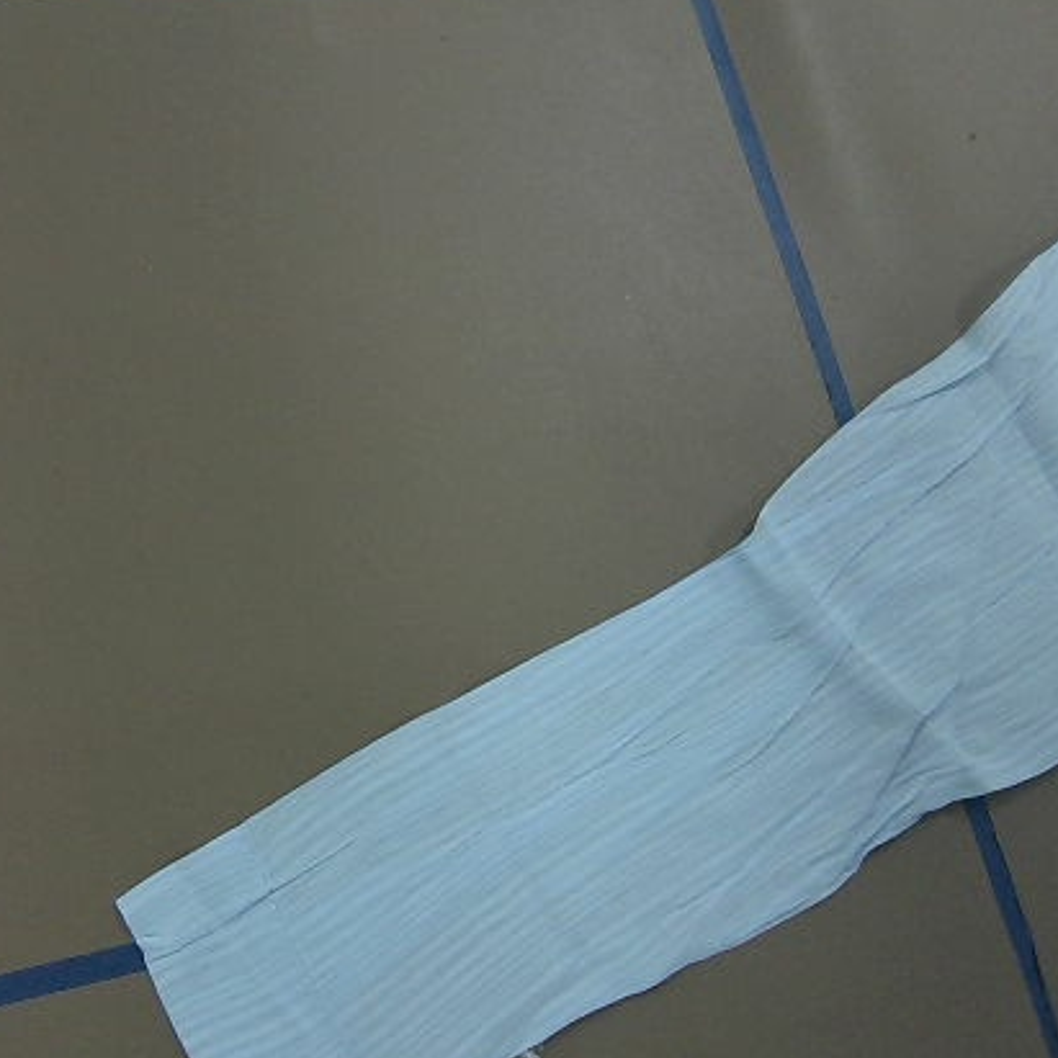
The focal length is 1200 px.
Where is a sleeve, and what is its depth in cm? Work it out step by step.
Location: (925, 624)
Endpoints: (592, 632), (788, 916)
Span in the image = sqrt((788 - 592)^2 + (916 - 632)^2) = 345 px
True span: about 13.1 cm
Depth = focal length * true span / span in the image = 1200 * 13.1 / 345 = 45.6 cm
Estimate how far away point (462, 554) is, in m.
0.47
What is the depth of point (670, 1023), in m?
0.44
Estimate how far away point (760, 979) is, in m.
0.45
